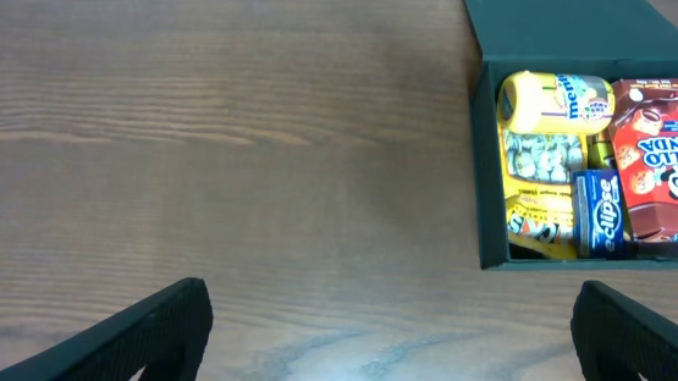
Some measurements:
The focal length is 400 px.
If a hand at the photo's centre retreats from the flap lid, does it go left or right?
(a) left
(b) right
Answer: a
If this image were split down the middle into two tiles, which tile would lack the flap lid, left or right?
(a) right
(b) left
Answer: b
